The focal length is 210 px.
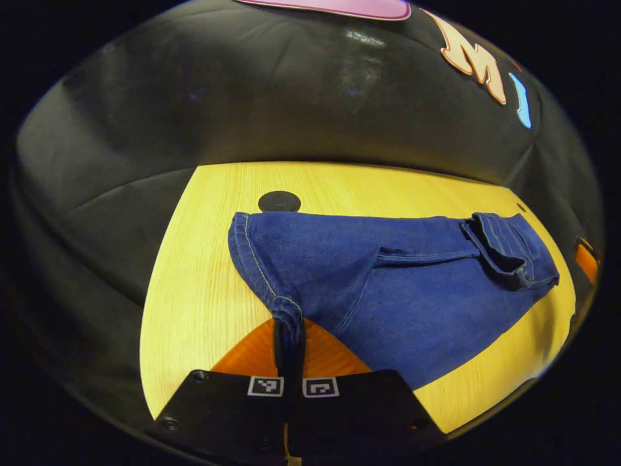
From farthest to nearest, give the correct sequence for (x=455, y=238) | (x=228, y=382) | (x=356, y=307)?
(x=455, y=238) > (x=356, y=307) > (x=228, y=382)

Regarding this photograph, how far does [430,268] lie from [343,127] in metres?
0.264

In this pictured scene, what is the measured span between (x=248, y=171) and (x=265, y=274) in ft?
0.689

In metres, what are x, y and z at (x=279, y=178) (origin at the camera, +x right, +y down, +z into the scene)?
(-0.045, -0.092, 0.295)

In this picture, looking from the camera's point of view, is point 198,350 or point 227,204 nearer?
point 198,350

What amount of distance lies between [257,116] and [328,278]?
258mm

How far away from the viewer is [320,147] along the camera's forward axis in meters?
0.318

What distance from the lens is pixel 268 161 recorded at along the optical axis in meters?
0.324

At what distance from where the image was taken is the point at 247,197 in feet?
0.839

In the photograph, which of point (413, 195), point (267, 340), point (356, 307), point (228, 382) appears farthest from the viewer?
point (413, 195)

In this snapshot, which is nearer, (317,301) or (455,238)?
(317,301)

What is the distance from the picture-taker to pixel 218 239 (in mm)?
200

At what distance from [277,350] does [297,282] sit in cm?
7.8

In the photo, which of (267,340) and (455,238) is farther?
(455,238)

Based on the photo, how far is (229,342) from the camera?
127mm

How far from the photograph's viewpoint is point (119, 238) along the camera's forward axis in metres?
0.310

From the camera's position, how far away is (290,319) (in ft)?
0.418

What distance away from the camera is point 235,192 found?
0.259 meters

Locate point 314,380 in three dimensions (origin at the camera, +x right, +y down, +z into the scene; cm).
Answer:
(0.3, 6.6, 6.2)

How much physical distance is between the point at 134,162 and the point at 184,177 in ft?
0.326

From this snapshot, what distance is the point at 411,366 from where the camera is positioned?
0.115 m

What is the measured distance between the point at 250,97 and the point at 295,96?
0.062 m

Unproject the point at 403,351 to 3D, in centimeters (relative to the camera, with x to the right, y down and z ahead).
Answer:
(7.6, 10.4, 12.7)
